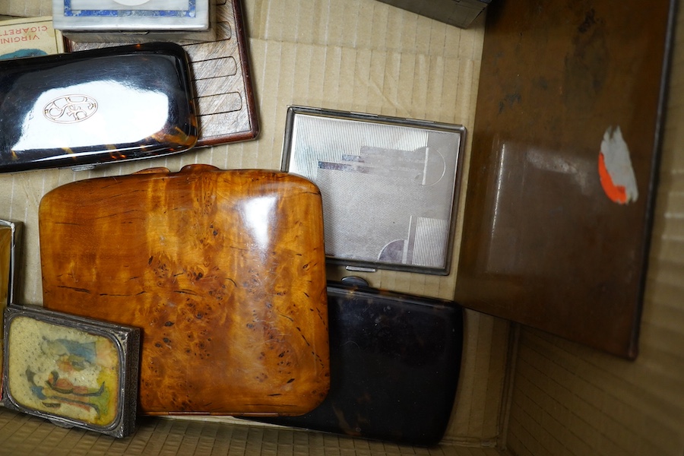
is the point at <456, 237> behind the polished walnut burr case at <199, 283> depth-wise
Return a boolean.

True

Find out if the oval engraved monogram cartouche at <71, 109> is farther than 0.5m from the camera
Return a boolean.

False

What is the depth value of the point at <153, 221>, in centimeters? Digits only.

32.2

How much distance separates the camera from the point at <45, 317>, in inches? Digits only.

13.1

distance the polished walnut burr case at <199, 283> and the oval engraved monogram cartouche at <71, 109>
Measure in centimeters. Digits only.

10.8

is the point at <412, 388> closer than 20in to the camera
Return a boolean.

True

